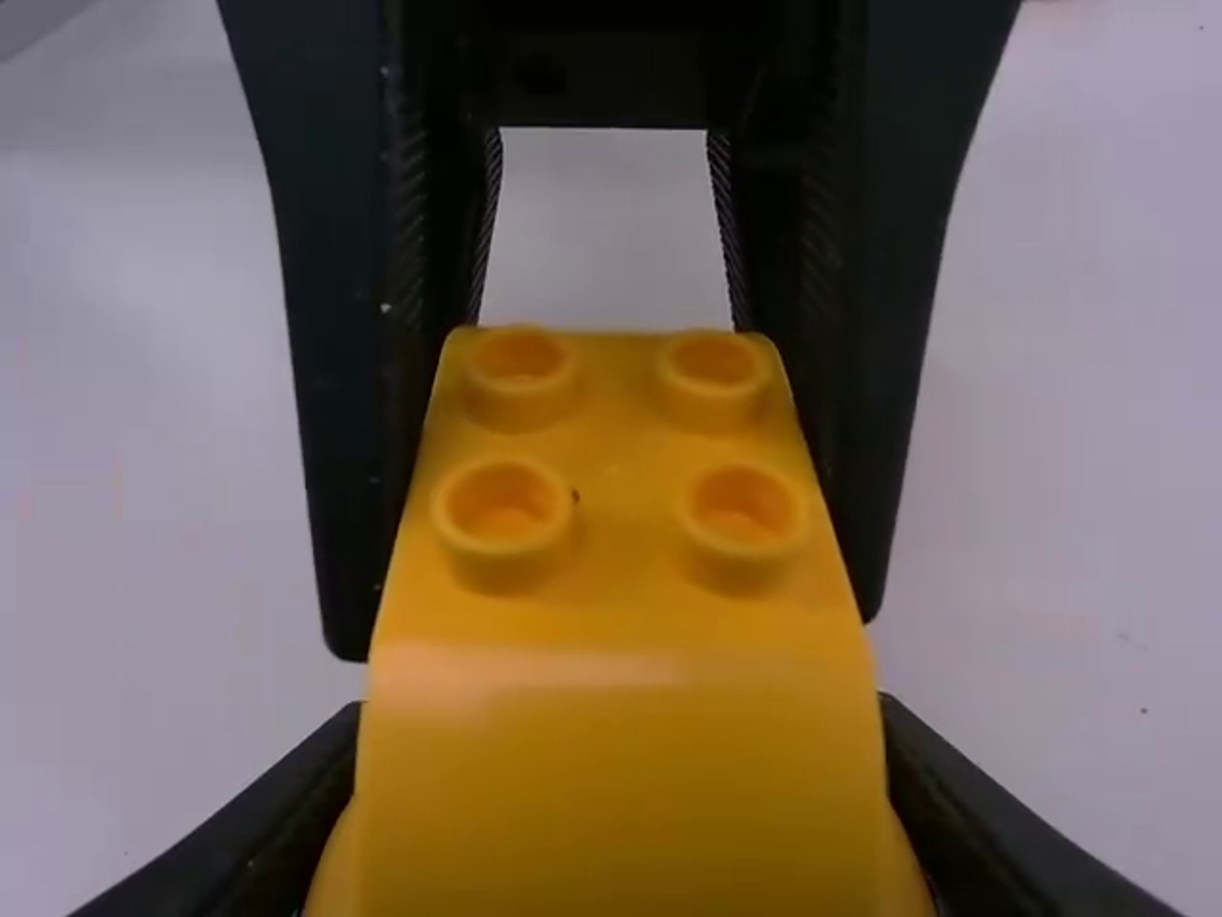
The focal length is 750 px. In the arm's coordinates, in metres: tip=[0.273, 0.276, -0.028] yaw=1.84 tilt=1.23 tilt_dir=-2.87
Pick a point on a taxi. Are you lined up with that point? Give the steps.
Taxi: pixel (621, 593)
Spot straight below the gripper: (618, 742)
Offset right in the image ≈ 0.001 m
Offset up in the image ≈ -0.011 m (measured in the arm's xy plane; from this camera angle, the point appears above the landing spot)
Image right, in the arm's axes = (cos(yaw), sin(yaw)) = (cos(1.84), sin(1.84)) = (-0.266, 0.964)
Image up, in the arm's axes = (-sin(yaw), cos(yaw)) = (-0.964, -0.266)
Move = offset right · image right + offset up · image up = 0.001 · (-0.266, 0.964) + (-0.011) · (-0.964, -0.266) = (0.010, 0.004) m
Target = tip + move = (0.273, 0.276) + (0.010, 0.004) = (0.283, 0.280) m
Distance to move = √(0.010² + 0.004²) = 0.011 m
Lined up (within 0.02 m)? 0.011 < 0.02, so yes
